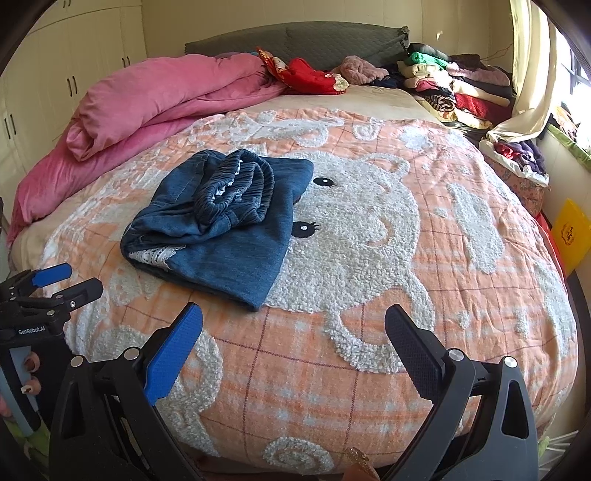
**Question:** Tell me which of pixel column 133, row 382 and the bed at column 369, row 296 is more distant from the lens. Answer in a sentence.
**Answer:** That's the bed at column 369, row 296.

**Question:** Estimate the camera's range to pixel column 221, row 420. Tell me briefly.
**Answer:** Maybe 13.7 centimetres.

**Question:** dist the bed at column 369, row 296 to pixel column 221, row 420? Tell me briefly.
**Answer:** Approximately 16.8 centimetres.

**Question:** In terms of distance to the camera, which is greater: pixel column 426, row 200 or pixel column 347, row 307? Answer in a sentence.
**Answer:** That would be pixel column 426, row 200.

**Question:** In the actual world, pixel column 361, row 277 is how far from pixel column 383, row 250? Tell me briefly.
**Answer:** Roughly 4.1 centimetres in a straight line.

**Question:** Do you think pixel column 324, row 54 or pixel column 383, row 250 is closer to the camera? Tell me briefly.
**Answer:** Looks like pixel column 383, row 250.

